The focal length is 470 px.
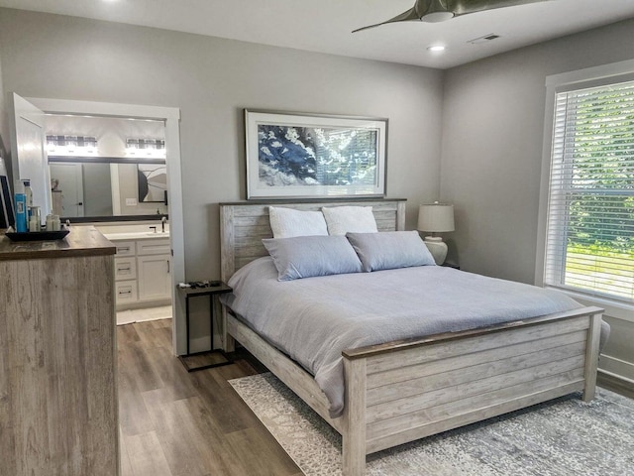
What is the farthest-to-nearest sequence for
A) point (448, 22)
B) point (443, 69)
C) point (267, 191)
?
1. point (443, 69)
2. point (267, 191)
3. point (448, 22)

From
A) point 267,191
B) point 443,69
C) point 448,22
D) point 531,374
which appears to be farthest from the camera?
point 443,69

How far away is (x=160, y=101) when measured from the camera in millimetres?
3805

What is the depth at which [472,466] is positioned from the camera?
2459 mm

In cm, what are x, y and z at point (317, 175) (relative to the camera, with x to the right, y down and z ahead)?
(0, -61, 454)

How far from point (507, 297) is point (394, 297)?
0.76 meters

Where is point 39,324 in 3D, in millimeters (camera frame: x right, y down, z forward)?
(-1027, 320, 1723)

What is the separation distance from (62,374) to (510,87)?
4.26 meters

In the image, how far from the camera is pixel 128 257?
17.4ft

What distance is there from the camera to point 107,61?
3.59m

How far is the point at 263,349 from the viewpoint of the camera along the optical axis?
133 inches

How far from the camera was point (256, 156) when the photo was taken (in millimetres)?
4207

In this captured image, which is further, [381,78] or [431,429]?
[381,78]

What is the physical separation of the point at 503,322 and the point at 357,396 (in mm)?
1116

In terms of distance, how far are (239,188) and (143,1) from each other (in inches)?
64.1

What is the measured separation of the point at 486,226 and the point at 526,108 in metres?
1.16

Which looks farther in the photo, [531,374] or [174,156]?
[174,156]

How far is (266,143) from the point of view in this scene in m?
4.24

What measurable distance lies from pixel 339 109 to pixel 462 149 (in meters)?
1.41

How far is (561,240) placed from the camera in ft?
13.1

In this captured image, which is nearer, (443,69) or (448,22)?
(448,22)

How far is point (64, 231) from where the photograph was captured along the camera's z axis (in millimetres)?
2035

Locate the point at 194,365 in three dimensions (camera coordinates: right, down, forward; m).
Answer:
(-1.02, 1.06, 3.89)
